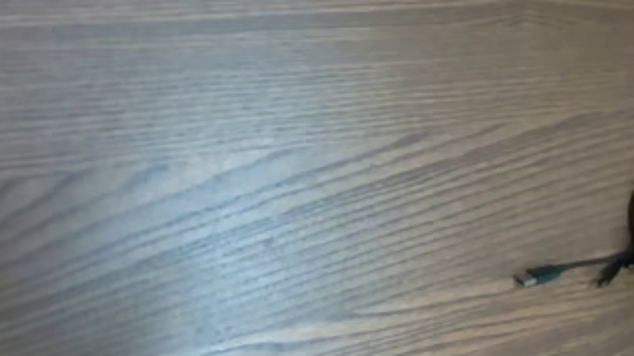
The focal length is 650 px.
From where the picture was taken, the surface at column 30, row 172 is about 41.8 centimetres away.
Looking through the camera, the surface at column 396, row 170 is about 48.1 centimetres away.
The surface at column 633, row 50 appears at a camera distance of 56.3 centimetres.
Looking at the surface at column 12, row 351 and the surface at column 400, row 158, what sits nearer the lens is the surface at column 12, row 351.
The estimated distance from the surface at column 396, row 170 to the surface at column 633, row 50 is 26.8 centimetres.
The surface at column 12, row 351 and the surface at column 420, row 309 sit about 25.9 centimetres from each other.
Measured point to point, the surface at column 400, row 158 and the surface at column 388, row 279 are 9.1 centimetres apart.
The surface at column 388, row 279 is at a depth of 46.6 centimetres.
